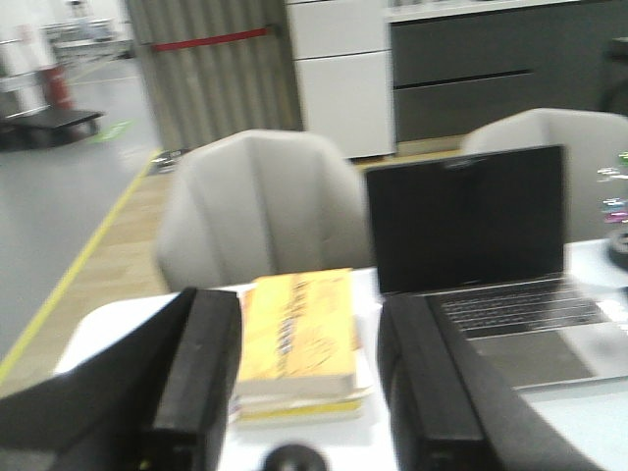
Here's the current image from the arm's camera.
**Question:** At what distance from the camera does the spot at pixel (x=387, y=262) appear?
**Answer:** About 731 millimeters.

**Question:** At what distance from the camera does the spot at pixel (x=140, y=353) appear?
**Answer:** About 84 millimeters.

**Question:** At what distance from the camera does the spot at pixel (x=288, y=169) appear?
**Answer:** About 1066 millimeters.

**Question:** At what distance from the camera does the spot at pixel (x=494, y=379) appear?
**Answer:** About 83 millimeters.

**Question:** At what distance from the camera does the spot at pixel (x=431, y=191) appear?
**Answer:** About 703 millimeters.

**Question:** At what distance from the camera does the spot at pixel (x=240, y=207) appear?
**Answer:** About 1074 millimeters.

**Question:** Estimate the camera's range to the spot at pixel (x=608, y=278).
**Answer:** About 748 millimeters.

